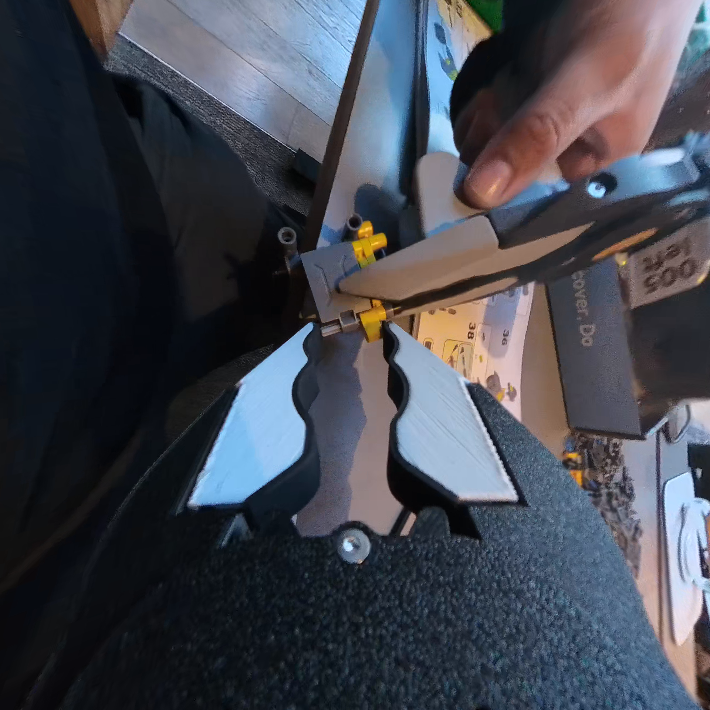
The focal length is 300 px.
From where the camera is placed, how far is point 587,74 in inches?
4.16

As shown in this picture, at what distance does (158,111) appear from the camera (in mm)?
232

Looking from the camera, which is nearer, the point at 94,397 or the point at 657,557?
the point at 94,397

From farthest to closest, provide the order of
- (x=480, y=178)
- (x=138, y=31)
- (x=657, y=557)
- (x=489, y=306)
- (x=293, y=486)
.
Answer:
1. (x=138, y=31)
2. (x=657, y=557)
3. (x=489, y=306)
4. (x=480, y=178)
5. (x=293, y=486)

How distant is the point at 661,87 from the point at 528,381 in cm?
20.0

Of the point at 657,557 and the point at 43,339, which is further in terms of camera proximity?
the point at 657,557

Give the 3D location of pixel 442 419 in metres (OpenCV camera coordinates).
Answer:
(0.024, 0.018, 0.082)

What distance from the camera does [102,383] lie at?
0.435 ft

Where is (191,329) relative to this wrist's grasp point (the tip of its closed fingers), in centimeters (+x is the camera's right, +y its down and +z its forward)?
(-12.5, -0.6, 7.5)

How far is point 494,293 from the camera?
0.181m

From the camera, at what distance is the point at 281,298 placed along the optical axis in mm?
290

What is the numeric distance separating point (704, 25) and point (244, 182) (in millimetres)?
382

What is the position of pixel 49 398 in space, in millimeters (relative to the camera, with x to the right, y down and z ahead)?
(-108, 16, 106)

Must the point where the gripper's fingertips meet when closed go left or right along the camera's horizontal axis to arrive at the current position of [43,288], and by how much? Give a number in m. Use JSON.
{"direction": "left", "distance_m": 0.094}

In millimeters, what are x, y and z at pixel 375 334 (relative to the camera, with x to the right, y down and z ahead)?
(10, -10, 138)

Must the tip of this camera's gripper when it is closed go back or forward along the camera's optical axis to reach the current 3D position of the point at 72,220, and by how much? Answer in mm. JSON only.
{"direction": "back", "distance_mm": 52}

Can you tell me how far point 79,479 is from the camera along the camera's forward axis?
13.8 cm

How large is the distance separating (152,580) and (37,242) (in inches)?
3.90

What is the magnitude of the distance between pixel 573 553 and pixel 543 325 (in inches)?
11.03

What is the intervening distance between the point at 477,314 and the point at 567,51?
0.136 m

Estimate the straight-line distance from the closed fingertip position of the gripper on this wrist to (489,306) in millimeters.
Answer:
126

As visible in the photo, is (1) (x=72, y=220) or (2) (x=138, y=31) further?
(2) (x=138, y=31)

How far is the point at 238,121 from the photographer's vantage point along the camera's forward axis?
2.707 ft

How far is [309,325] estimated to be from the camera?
126 millimetres

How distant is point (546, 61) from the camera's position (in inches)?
4.59

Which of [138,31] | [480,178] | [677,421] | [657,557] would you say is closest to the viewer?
[480,178]

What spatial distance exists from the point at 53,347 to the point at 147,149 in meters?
0.198
